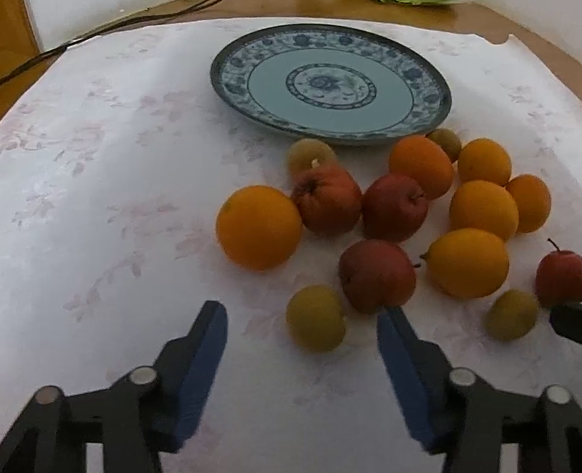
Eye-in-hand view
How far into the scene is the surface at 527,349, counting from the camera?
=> 13.2 cm
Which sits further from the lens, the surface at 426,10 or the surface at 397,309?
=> the surface at 426,10
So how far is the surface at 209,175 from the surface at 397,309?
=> 12.6 cm
